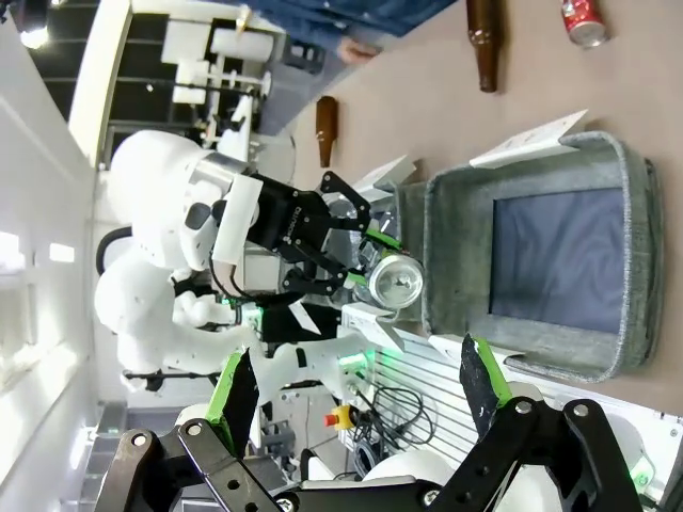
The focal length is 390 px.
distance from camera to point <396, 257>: 394 mm.
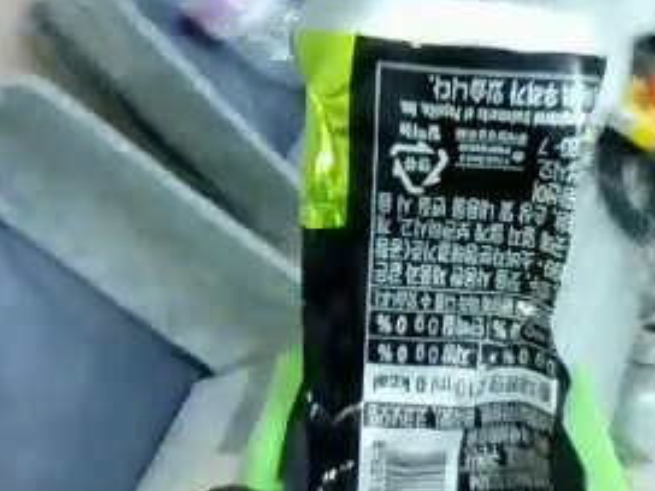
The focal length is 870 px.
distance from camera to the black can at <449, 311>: 132 mm.
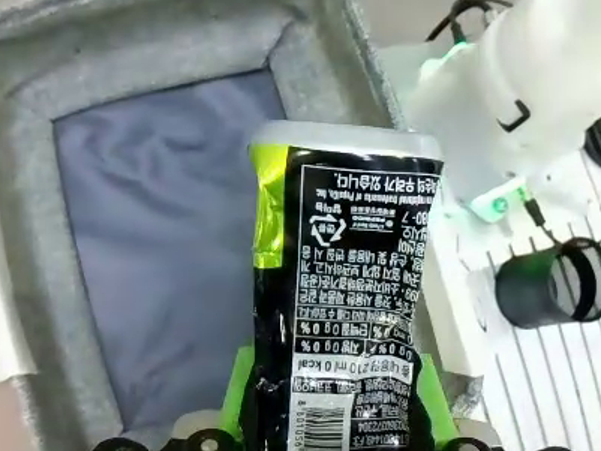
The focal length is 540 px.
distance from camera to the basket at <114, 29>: 315 mm.
